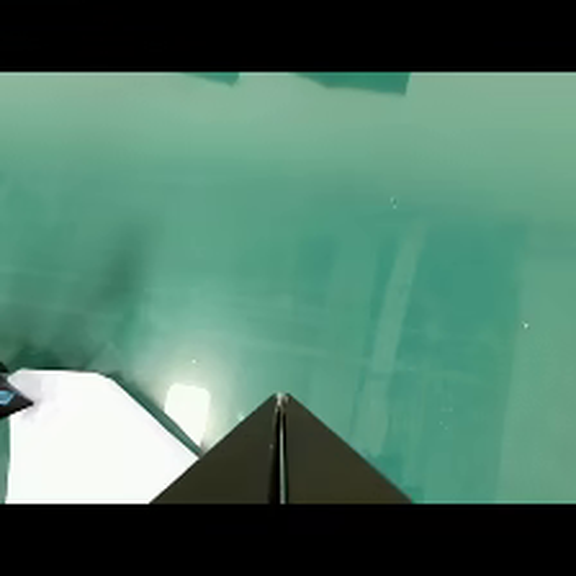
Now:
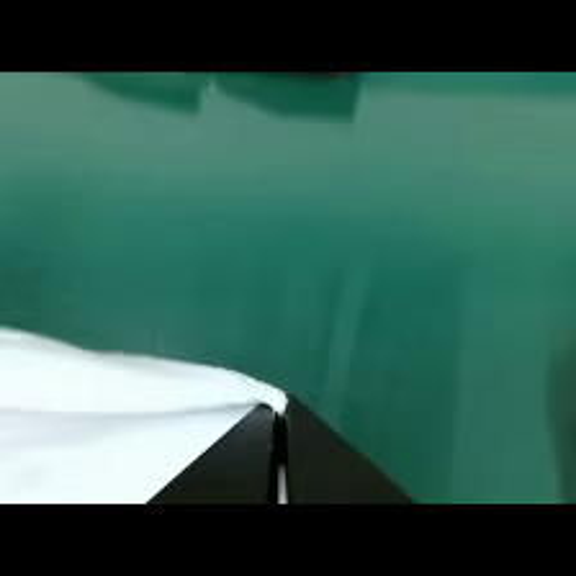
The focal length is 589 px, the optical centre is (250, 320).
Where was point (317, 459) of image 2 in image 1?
on the gripper
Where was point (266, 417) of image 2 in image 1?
on the gripper
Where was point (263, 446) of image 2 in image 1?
on the gripper
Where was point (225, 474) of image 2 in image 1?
on the gripper
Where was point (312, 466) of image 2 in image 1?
on the gripper
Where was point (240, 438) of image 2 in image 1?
on the gripper
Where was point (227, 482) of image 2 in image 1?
on the gripper
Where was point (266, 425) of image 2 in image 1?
on the gripper
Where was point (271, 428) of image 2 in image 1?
on the gripper
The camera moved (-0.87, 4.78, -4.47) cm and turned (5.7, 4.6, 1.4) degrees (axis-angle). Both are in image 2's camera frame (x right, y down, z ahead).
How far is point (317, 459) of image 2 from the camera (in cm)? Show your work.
Match in image 1: it moves with the camera, so can't triangulate
Depth by eye ≈ 12.2 cm
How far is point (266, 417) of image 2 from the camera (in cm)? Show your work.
Match in image 1: it moves with the camera, so can't triangulate
Depth by eye ≈ 14.8 cm
